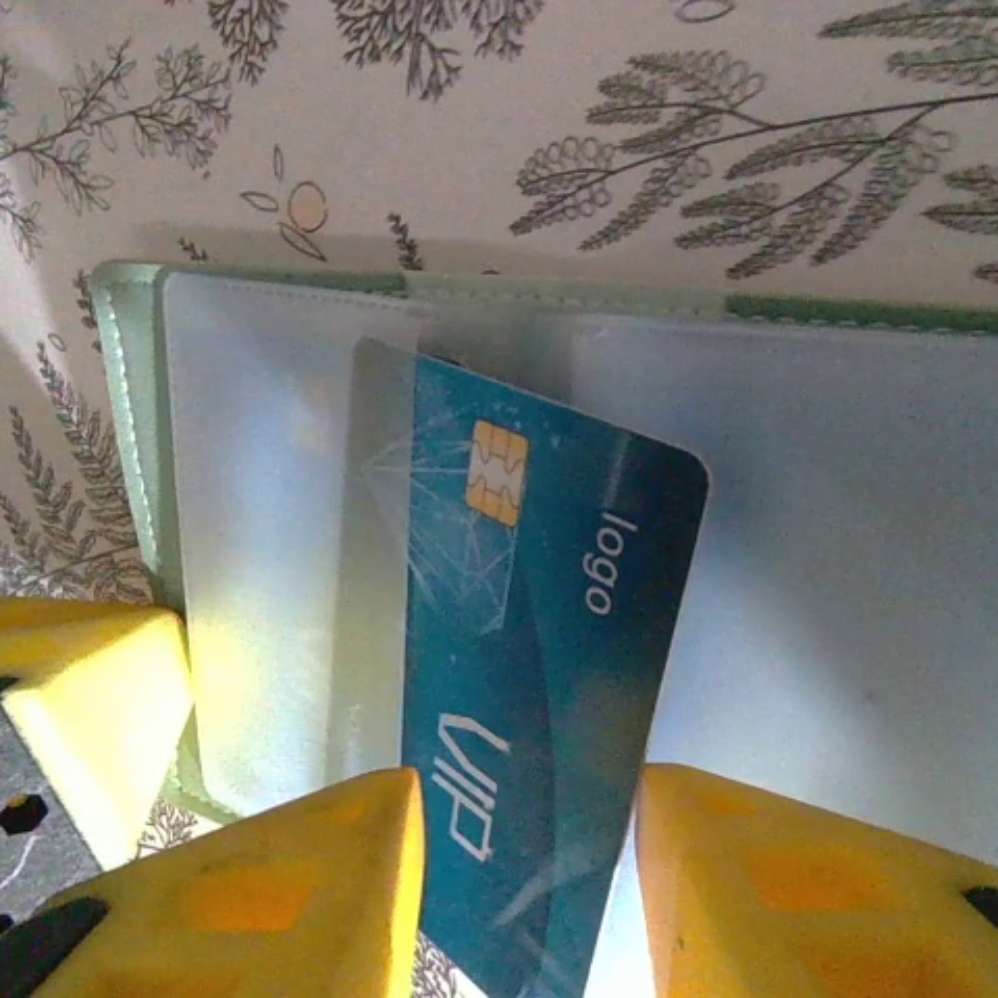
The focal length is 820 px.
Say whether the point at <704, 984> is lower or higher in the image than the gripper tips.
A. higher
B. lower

B

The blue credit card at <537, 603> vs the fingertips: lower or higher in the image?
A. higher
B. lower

A

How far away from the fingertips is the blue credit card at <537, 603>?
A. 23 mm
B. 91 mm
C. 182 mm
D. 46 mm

A

